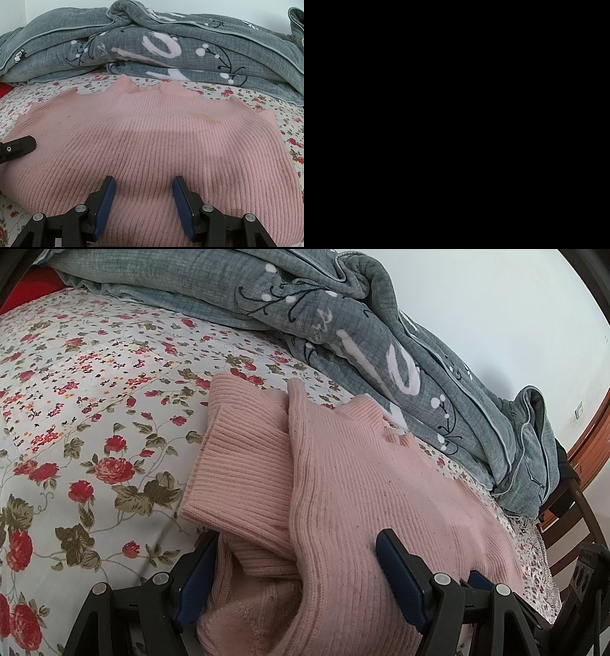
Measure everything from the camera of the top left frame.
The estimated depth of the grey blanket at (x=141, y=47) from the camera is 0.326 meters.
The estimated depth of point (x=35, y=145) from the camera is 0.128 meters.
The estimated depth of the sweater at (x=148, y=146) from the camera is 0.134 meters.
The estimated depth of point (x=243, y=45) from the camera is 0.270 meters.
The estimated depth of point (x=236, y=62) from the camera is 0.296 meters.
